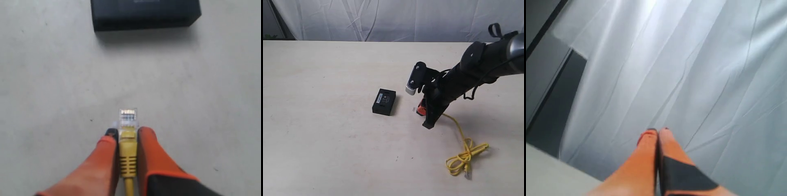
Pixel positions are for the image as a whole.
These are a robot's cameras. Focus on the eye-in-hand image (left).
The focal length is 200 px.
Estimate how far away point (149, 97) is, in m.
0.166
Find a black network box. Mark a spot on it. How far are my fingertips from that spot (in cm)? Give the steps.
Where the fingertips would meet: pixel (129, 143), depth ≈ 12.0 cm
Black network box: pixel (145, 15), depth ≈ 14.4 cm
Forward = object depth − fingertip depth = 14.4 − 12.0 = 2.4 cm
Right of the fingertips ≈ 1.1 cm
Down from the fingertips ≈ -8.5 cm
Distance = √(forward² + right² + down²) = √(2.4² + 1.1² + (-8.5)²) = 8.9 cm
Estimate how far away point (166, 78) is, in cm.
17.0
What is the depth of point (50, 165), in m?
0.151
